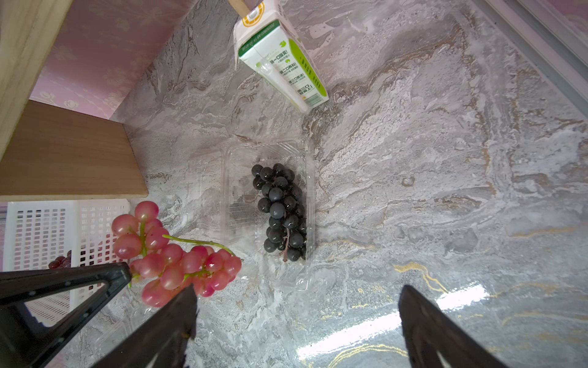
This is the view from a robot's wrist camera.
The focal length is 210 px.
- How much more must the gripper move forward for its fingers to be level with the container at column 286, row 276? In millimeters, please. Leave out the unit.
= 150
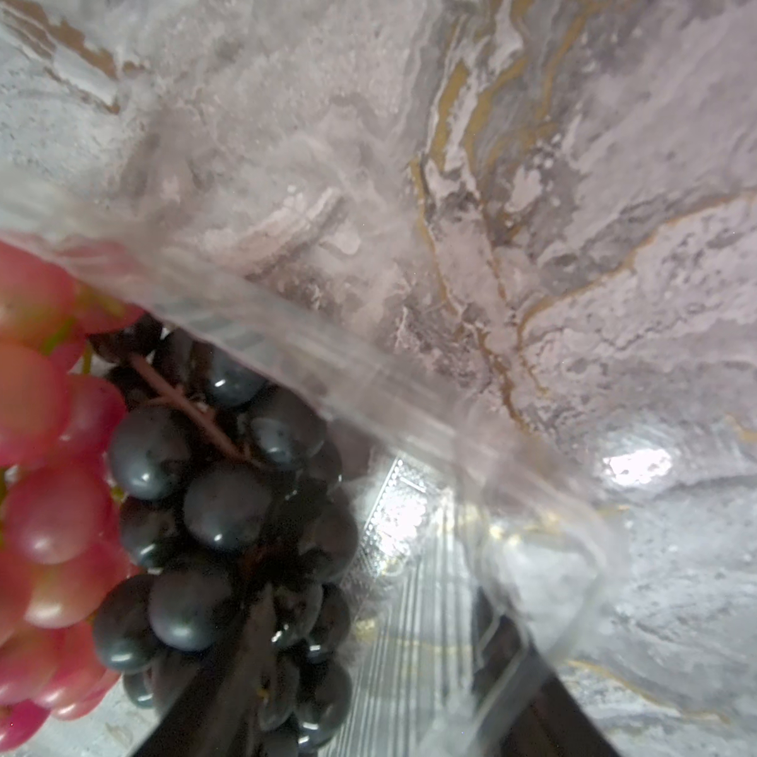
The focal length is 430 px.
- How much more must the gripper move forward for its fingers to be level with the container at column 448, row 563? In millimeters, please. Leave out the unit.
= 23
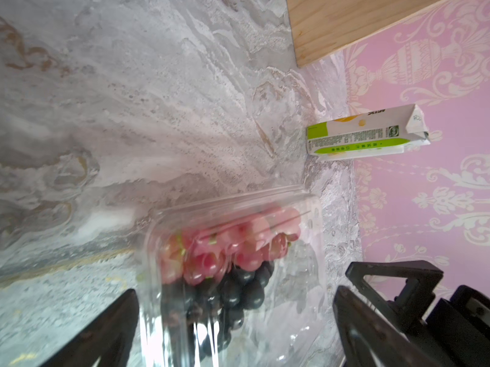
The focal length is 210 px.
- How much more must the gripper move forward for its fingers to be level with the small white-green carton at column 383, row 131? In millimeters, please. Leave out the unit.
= 192
